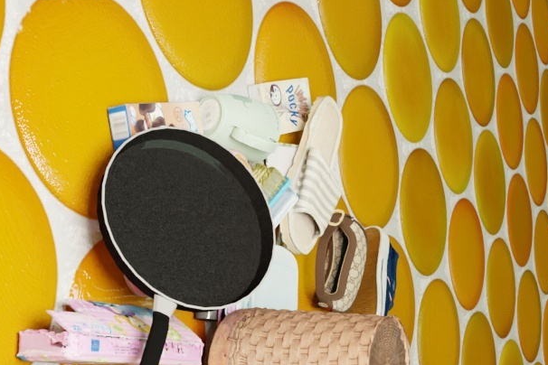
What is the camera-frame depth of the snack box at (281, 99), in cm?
129.6
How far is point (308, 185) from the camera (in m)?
1.23
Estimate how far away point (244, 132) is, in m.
1.08
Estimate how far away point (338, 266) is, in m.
1.33
